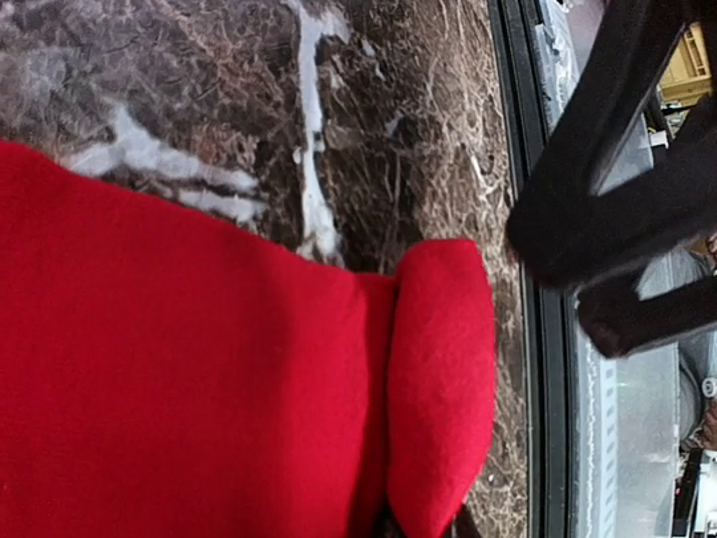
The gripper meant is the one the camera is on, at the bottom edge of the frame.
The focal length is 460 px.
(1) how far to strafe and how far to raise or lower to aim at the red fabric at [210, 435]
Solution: left: 3.2 cm / up: 4.0 cm
